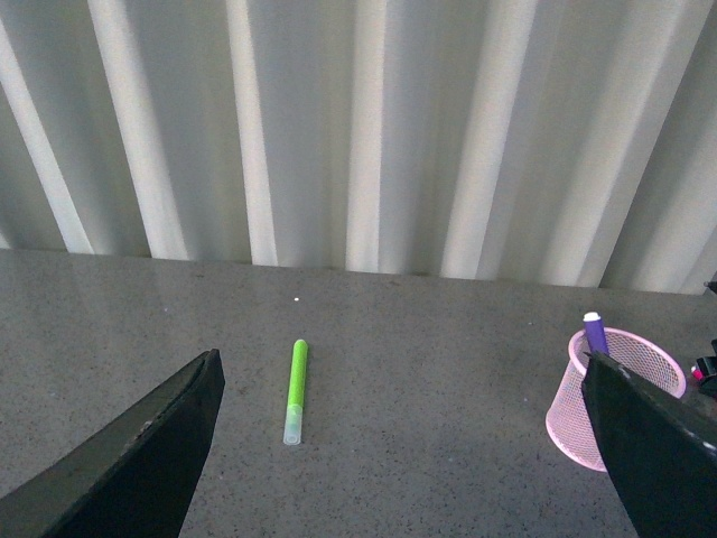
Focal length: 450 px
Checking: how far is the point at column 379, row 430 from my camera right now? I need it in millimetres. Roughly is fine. 427
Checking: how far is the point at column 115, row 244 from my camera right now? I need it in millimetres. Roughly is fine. 710
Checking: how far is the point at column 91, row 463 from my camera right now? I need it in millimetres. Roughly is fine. 65
